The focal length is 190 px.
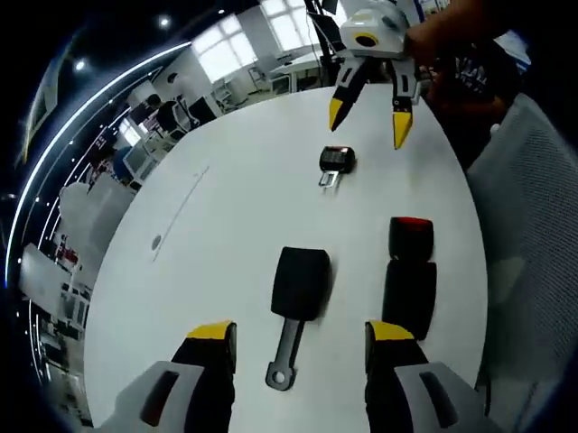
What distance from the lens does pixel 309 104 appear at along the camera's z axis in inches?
19.90

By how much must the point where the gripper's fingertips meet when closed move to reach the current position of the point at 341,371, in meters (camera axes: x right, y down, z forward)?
(0.041, 0.084, 0.034)

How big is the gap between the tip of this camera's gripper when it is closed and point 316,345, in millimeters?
87

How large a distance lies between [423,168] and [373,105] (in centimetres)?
27.4

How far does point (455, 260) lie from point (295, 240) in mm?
206

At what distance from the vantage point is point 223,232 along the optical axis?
309 millimetres

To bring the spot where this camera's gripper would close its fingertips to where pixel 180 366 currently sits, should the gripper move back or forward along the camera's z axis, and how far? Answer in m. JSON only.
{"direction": "back", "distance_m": 0.065}

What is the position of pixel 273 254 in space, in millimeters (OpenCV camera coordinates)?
(-32, 34, 252)

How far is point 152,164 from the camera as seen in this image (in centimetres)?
164.6

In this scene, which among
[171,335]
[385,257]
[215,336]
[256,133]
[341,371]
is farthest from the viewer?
[256,133]

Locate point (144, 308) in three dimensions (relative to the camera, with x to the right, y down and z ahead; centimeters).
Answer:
(-32.8, 16.8, 28.5)

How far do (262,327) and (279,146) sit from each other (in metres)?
0.361

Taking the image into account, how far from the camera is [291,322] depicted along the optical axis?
186 millimetres

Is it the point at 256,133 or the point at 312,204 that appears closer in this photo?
the point at 312,204

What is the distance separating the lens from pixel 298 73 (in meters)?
1.624

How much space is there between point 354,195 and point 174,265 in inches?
13.58

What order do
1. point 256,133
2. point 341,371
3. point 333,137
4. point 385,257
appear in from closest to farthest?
point 341,371 < point 385,257 < point 333,137 < point 256,133

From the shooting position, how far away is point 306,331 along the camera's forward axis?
185 millimetres

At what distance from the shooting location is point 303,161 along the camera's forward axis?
338 millimetres

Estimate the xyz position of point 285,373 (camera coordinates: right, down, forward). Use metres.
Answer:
(-0.012, 0.152, 0.159)

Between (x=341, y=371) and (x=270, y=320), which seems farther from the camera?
(x=270, y=320)

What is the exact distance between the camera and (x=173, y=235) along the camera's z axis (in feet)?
1.196

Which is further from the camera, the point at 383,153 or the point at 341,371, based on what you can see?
the point at 383,153

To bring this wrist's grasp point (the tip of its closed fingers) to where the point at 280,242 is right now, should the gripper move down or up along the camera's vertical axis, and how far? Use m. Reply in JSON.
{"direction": "up", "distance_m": 0.041}

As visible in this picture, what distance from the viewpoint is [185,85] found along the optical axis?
2.381 m

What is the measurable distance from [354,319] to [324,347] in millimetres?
43

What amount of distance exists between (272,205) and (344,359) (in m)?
0.241
